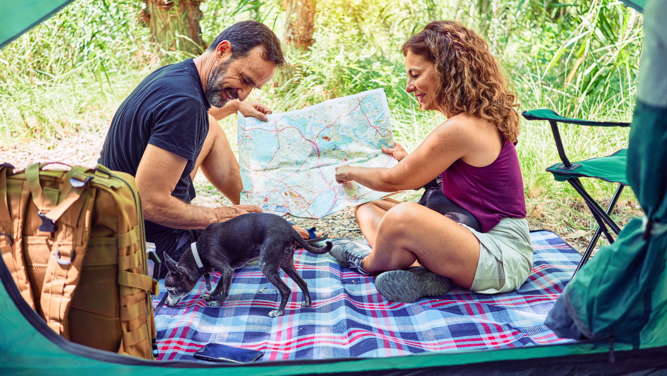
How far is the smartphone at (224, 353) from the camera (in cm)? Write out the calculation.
Edge pixels: (199, 350), (257, 359)
Physical size parallel to the image plane ≈ 24.6 cm
Size in pixels = sqrt((257 - 199)^2 + (359 - 350)^2) = 59 px
Focal length ≈ 460 px
Distance = focal length * physical size / size in pixels = 460 * 24.6 / 59 = 191.8 cm
